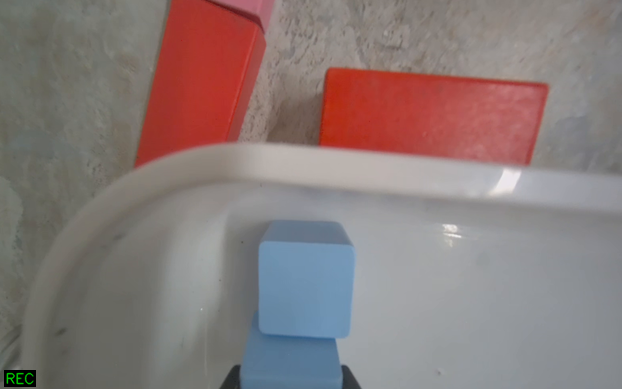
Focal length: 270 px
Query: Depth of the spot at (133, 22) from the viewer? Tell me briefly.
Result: Roughly 99mm from the viewpoint.
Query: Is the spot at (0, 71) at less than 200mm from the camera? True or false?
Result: true
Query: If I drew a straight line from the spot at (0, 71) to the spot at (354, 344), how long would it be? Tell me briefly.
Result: They're about 174mm apart.
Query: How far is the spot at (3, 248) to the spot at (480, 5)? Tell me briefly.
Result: Around 207mm.
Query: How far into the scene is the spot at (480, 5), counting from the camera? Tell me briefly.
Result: Its depth is about 99mm.
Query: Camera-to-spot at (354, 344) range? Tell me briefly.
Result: Roughly 110mm from the viewpoint.
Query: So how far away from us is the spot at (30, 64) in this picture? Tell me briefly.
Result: Estimated at 100mm.
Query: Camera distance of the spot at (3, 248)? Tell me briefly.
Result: 107mm from the camera.
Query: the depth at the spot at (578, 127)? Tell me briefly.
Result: That's 103mm.
